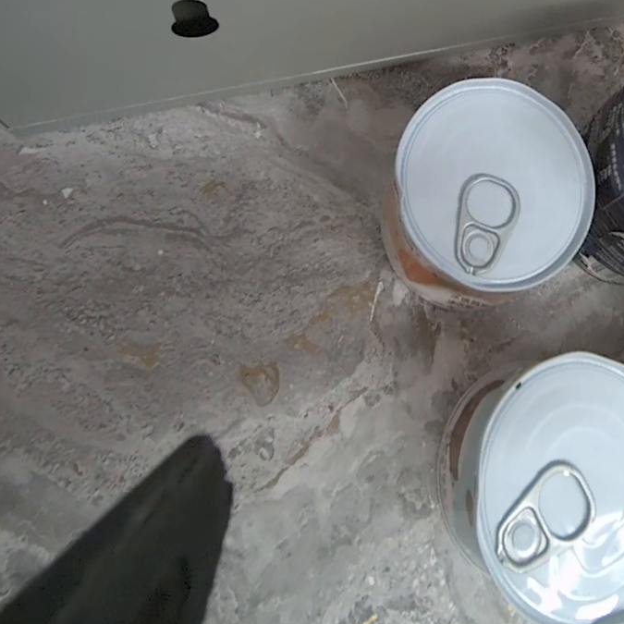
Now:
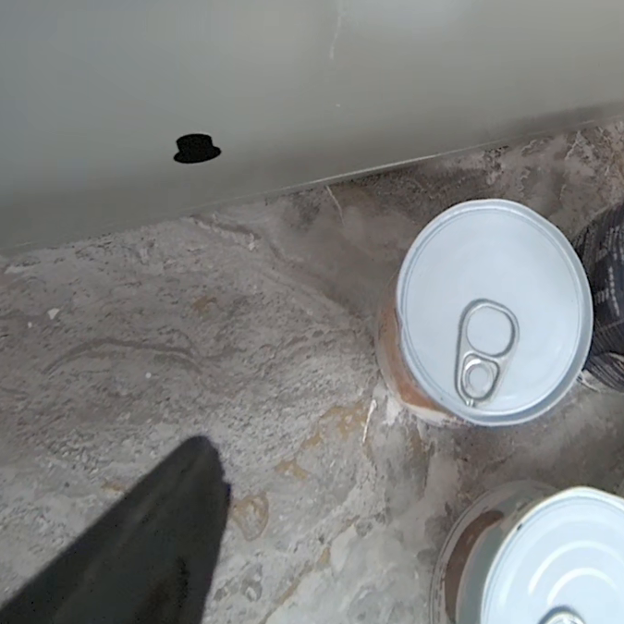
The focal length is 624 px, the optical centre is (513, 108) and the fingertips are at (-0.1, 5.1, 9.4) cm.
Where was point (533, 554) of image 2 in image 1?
[532, 411]
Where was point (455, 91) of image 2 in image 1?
out of view
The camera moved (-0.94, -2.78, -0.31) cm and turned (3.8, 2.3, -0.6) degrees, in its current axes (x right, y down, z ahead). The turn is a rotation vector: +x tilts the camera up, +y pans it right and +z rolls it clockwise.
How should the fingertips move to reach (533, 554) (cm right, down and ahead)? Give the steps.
In image 1: (532, 411)
Lens distortion: small, but non-square pixels can throw off triangulation
Estimated depth ≈ 20.0 cm
Right of the camera ≈ 0.7 cm
Down from the camera ≈ 13.3 cm
Offset = (right, down, depth) − fingertips = (0.7, 13.3, 20.0) − (-0.1, 5.1, 9.4) = (0.8, 8.2, 10.6) cm
If I closed now, would that point be between the fingertips? no
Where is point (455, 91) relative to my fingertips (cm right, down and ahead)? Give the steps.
In image 1: out of view, so can't triangulate
Estimated depth ≈ 24.0 cm
Right of the camera = (x − centre x) × depth ÷ focal length = (455 − 513) × 24.0 ÷ 624 = -2.2 cm
Down from the camera = (y − centre y) × depth ÷ focal length = (91 − 108) × 24.0 ÷ 624 = -0.7 cm
Offset = (right, down, depth) − fingertips = (-2.2, -0.7, 24.0) − (-0.1, 5.1, 9.4) = (-2.1, -5.8, 14.6) cm
If I closed now, would that point be between the fingertips? no
